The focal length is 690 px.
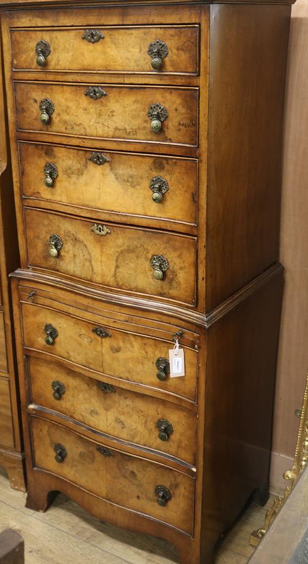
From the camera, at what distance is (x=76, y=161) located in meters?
2.05

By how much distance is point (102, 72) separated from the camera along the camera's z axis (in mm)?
1890

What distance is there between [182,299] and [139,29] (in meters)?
0.74

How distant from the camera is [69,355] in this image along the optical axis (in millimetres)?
2254

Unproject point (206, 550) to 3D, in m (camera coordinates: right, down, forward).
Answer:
(0.17, 0.86, 2.20)

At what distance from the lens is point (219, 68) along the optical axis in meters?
1.75

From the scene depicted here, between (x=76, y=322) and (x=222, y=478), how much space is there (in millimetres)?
695

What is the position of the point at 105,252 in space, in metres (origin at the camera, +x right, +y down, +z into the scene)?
(-0.15, -0.09, 2.07)

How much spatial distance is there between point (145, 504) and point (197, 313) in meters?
0.73

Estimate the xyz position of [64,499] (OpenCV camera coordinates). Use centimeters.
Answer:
(-34, 84, 263)

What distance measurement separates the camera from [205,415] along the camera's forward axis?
2.01 meters

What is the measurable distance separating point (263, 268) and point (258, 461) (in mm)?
736

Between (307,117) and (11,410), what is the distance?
4.88ft

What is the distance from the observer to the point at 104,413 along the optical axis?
2.23m

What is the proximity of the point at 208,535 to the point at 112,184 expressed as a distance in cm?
115

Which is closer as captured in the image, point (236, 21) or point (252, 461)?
point (236, 21)

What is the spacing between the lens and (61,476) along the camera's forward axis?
8.04 ft

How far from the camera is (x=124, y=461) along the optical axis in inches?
88.3

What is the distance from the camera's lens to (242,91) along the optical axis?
1905mm

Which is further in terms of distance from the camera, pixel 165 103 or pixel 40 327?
pixel 40 327
